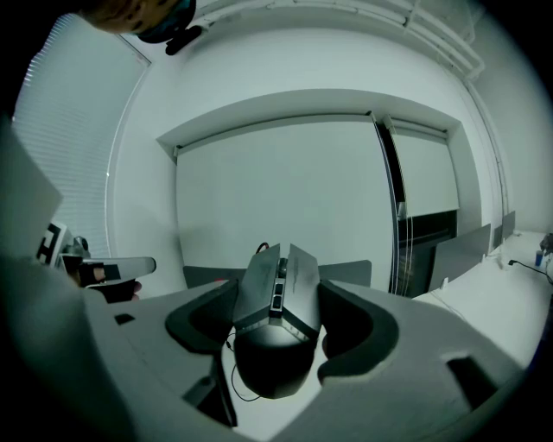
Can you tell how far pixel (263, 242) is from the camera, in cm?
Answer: I'd say 62.7 cm.
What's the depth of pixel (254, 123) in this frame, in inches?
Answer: The camera is 25.0 in from pixel (254, 123).
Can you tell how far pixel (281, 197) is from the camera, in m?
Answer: It's roughly 0.611 m from the lens.
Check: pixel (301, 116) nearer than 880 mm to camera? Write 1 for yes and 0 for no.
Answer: 1
